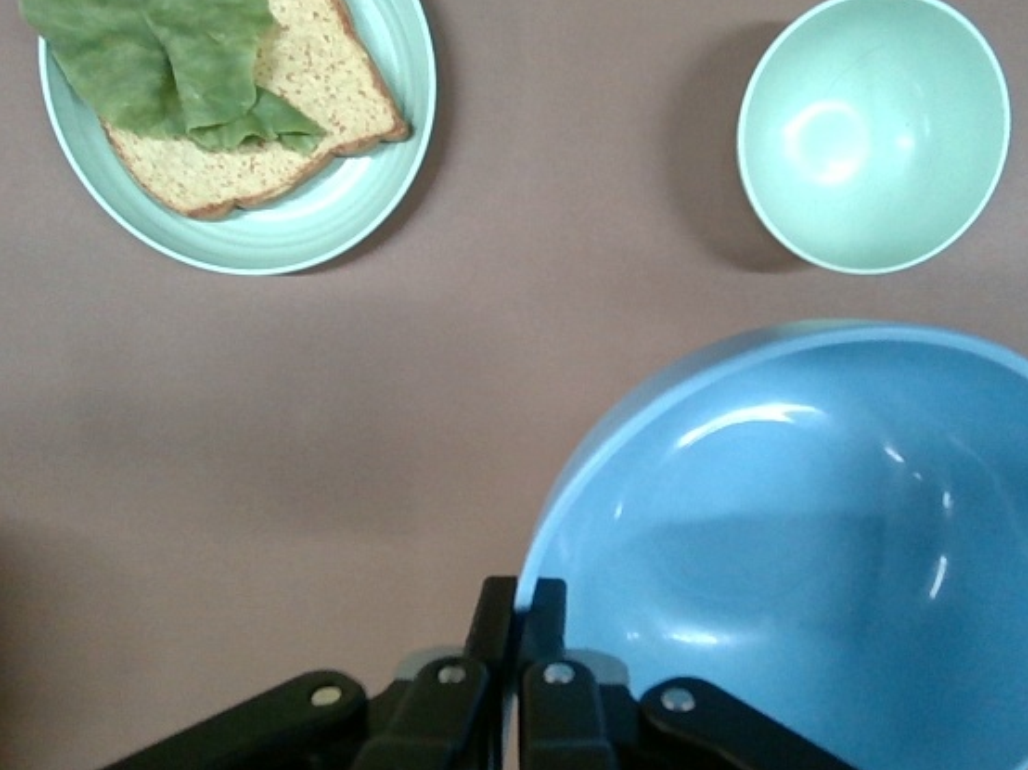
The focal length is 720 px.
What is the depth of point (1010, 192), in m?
0.41
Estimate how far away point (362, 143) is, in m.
0.37
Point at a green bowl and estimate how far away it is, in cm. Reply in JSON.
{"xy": [878, 114], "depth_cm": 38.8}
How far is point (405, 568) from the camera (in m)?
0.44
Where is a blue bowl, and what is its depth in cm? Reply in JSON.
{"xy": [856, 524], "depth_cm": 18.7}
